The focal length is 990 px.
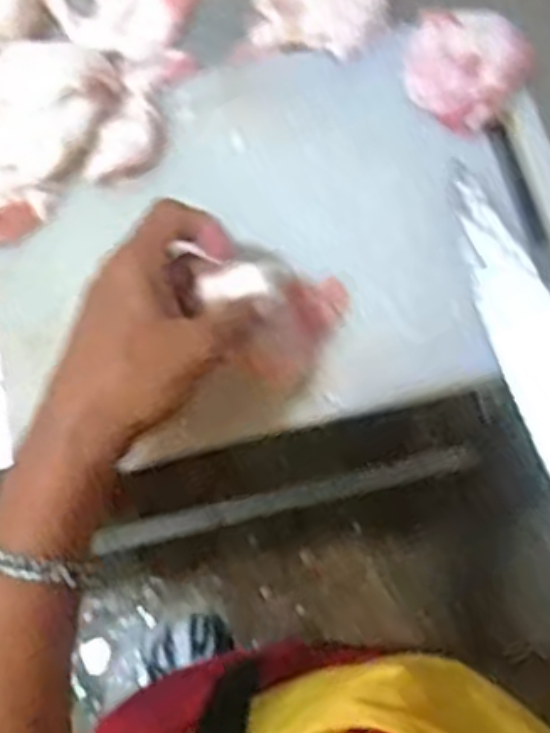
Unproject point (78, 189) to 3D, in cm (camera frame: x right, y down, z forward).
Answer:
(-11.7, -10.6, 58.1)

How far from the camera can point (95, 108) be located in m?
0.576

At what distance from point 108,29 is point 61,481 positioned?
1.087ft

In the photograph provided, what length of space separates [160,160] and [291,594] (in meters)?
0.840

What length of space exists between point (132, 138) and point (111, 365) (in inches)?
7.85

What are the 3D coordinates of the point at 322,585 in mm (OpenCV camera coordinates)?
(60, 278, 1305)

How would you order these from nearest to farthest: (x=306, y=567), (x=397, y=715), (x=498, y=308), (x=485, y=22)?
1. (x=397, y=715)
2. (x=498, y=308)
3. (x=485, y=22)
4. (x=306, y=567)

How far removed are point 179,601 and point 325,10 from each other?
2.951 ft

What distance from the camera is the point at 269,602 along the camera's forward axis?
1.315 metres

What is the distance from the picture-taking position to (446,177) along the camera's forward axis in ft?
1.851

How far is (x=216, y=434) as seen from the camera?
538 mm

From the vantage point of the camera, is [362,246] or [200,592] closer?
[362,246]

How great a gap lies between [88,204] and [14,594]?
0.270m

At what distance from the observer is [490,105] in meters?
0.584

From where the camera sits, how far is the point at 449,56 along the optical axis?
593mm

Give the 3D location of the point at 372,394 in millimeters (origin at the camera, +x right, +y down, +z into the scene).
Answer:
(53, 14, 546)

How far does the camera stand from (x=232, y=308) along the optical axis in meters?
0.492

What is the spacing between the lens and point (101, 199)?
1.922ft

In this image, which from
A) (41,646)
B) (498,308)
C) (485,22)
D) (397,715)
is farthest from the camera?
(485,22)

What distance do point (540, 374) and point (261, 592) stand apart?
0.853 metres

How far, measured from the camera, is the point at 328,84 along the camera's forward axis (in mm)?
603

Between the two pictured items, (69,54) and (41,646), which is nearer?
(41,646)
